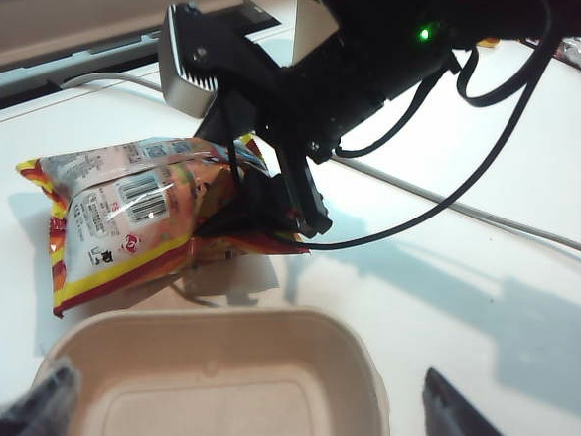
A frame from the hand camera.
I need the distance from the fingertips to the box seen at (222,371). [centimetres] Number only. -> 21.6
